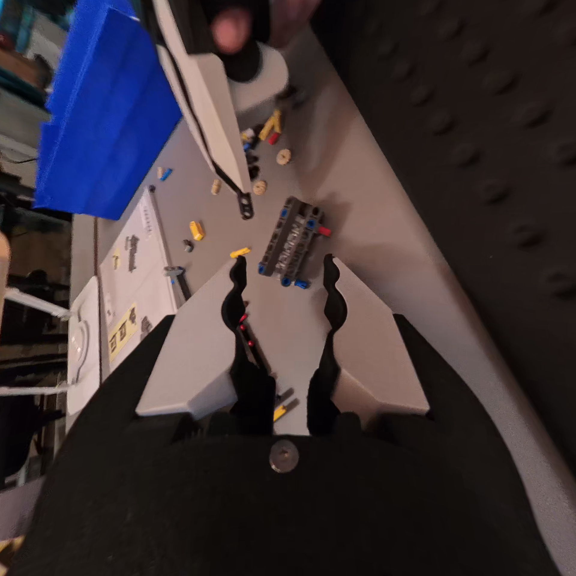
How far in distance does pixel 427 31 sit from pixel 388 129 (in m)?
0.047

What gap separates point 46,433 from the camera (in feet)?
7.746

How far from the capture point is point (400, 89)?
5.15 inches

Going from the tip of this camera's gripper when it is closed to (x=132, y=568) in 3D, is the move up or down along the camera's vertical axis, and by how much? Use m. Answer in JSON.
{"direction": "down", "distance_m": 0.057}

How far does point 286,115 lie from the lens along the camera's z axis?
0.208 meters

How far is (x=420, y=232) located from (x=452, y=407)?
0.099 meters

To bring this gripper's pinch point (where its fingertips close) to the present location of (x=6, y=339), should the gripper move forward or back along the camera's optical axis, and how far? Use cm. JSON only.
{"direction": "forward", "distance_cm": 127.7}

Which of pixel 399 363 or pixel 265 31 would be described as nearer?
pixel 399 363

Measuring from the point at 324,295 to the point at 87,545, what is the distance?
0.471 ft

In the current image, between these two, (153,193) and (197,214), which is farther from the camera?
(153,193)

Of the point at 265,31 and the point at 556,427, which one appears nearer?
the point at 556,427

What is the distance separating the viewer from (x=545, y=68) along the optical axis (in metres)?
0.095

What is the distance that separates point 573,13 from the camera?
0.304ft

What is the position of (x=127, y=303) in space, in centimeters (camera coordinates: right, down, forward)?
(-23.1, 2.2, 34.9)

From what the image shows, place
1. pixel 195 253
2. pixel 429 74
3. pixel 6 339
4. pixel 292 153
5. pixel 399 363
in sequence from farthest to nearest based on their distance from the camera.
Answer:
pixel 6 339
pixel 195 253
pixel 292 153
pixel 429 74
pixel 399 363

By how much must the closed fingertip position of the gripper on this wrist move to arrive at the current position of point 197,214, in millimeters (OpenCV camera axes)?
(-102, -69, 121)

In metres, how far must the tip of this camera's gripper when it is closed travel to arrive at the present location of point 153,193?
0.303

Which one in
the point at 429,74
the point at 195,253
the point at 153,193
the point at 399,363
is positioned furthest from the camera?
the point at 153,193

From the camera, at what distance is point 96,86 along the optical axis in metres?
0.263

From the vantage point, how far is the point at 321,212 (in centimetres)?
15.8

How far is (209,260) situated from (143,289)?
0.453 feet

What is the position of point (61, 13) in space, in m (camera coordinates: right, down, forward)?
(-3.726, -4.500, 3.968)

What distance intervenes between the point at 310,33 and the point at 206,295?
24.5cm

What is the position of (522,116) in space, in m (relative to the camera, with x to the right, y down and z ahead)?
(0.095, -0.070, 0.098)

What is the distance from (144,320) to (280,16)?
318 millimetres

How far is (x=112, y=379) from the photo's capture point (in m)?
0.069

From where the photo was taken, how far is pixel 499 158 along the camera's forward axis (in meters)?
0.101
